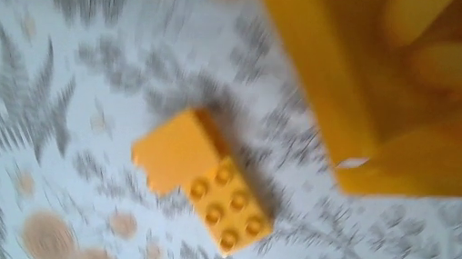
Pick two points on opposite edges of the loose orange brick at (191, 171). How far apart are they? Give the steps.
Actual span ~ 7.9 cm
Endpoints: (163, 124), (239, 249)
Span in pixels = sqrt((239 - 163)**2 + (249 - 124)**2) = 146 px
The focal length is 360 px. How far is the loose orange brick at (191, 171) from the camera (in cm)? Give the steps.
Depth = focal length * actual span / span in pixels = 360 * 7.9 / 146 = 19.5 cm
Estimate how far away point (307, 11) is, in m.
0.148
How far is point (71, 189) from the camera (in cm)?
23.2
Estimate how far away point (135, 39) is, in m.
0.208
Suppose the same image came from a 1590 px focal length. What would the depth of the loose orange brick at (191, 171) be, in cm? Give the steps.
Depth = focal length * actual span / span in pixels = 1590 * 7.9 / 146 = 86.0 cm
